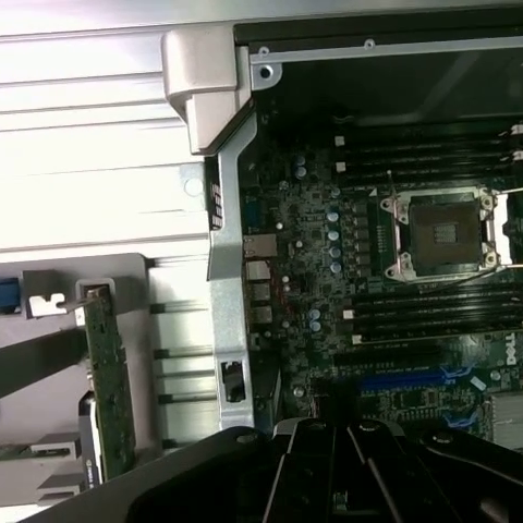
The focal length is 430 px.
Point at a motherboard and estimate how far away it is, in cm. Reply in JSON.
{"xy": [427, 271], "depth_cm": 35.3}
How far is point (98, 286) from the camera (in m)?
0.330
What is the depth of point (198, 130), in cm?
20.4
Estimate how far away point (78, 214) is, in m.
0.369
